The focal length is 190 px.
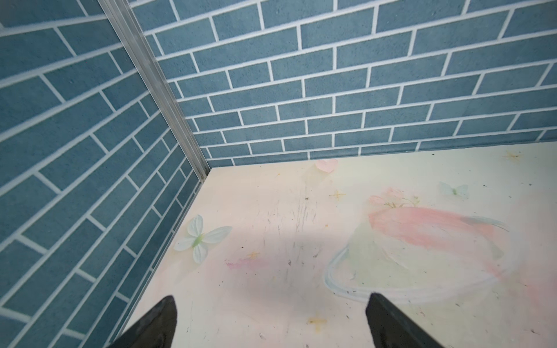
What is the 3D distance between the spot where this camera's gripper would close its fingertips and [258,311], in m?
0.213

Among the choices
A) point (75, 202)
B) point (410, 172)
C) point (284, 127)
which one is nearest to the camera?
point (75, 202)

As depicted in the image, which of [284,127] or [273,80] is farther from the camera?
[284,127]

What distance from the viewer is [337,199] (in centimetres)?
38.4

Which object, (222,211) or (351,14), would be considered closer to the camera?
(351,14)

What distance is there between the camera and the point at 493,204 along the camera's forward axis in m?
0.315

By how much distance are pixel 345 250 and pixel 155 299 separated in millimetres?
321

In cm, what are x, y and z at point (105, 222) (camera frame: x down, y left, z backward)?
(5.1, 28.6, -33.7)

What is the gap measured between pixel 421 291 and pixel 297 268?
16.4 cm

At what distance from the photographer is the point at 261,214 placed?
1.307 ft

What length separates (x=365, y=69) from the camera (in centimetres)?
36.8

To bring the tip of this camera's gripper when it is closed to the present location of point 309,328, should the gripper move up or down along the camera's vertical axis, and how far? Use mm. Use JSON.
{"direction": "down", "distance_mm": 114}

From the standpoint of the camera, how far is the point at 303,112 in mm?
443

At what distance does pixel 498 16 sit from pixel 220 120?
20.41 inches

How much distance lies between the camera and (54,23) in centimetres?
28.7

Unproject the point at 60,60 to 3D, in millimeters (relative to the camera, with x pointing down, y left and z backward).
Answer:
(-182, 312, -291)

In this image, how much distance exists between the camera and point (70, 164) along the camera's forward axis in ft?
0.968

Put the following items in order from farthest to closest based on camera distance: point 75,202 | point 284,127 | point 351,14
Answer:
point 284,127, point 351,14, point 75,202

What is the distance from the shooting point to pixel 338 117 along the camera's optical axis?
43.5 cm

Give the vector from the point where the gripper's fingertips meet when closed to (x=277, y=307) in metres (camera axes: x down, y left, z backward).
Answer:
(0.103, -0.010, -0.181)

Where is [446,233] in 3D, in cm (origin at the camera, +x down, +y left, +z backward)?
(6.1, -26.8, -29.7)

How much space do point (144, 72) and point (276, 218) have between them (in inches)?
15.78

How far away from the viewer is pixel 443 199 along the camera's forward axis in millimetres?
337

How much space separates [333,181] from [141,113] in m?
0.431

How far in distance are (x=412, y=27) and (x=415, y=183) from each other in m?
0.246

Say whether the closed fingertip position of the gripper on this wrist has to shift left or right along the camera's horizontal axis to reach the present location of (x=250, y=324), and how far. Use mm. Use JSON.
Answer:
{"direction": "left", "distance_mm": 27}
